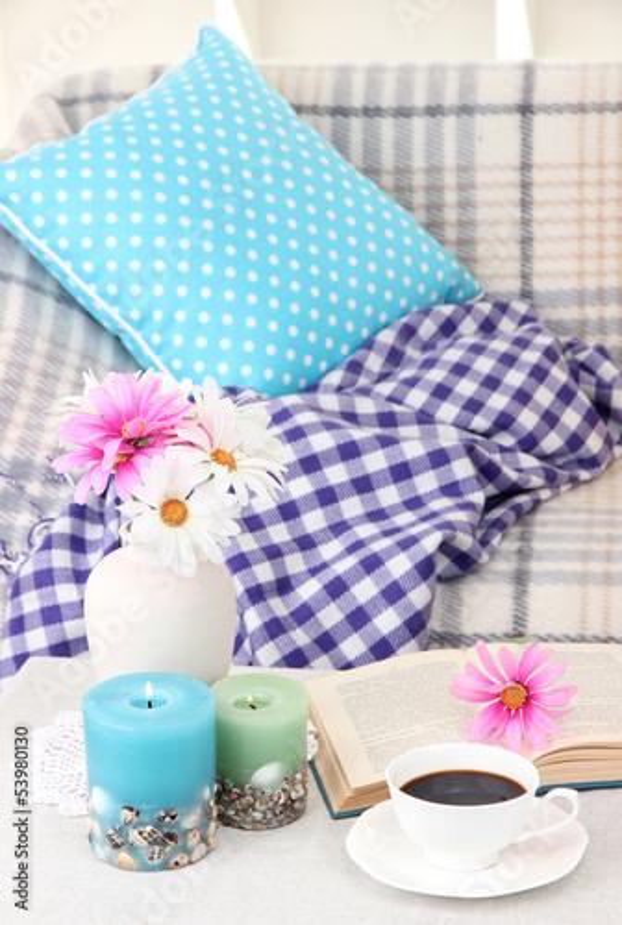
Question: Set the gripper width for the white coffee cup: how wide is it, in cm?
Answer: 7.4

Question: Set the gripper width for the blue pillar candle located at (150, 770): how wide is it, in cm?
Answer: 7.8

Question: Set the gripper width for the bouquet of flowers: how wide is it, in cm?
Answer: 14.9

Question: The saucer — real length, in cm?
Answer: 14.0

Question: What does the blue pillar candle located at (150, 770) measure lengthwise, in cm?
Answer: 11.9

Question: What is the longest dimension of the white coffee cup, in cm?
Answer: 11.0

